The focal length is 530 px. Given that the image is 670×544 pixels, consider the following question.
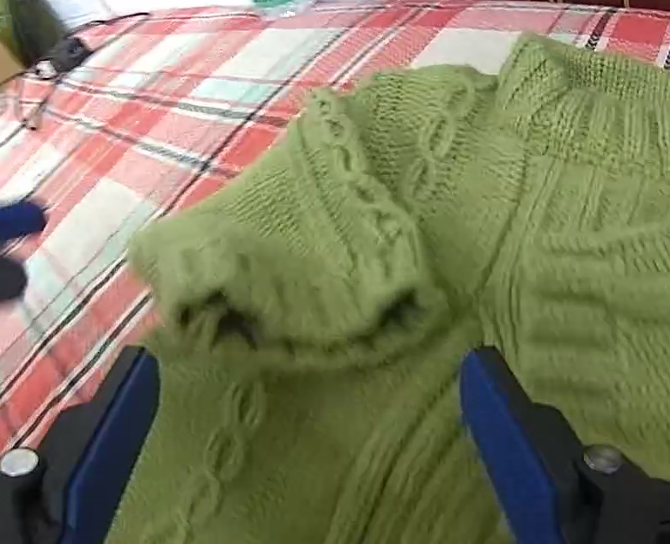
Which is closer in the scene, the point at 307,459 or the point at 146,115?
the point at 307,459

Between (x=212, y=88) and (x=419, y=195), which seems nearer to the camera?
(x=419, y=195)

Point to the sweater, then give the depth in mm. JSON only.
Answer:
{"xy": [630, 300], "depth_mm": 131}

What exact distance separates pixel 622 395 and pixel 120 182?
1.199 ft

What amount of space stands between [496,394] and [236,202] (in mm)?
144

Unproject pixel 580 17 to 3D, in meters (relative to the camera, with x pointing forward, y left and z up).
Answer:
(0.277, -0.156, 0.154)

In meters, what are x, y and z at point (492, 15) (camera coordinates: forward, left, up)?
(0.317, -0.109, 0.171)

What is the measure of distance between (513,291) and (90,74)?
649 millimetres

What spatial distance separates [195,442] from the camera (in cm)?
18.7

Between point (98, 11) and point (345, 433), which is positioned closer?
point (345, 433)

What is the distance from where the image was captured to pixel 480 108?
0.758 feet

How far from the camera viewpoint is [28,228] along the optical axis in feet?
0.694

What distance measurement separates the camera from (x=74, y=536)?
0.064m

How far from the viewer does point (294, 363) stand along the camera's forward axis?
182 mm

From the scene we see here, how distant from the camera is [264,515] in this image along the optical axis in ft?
0.529

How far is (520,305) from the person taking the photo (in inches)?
5.81

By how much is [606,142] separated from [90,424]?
0.196 m

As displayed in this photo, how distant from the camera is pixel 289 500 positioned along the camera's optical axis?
0.161m
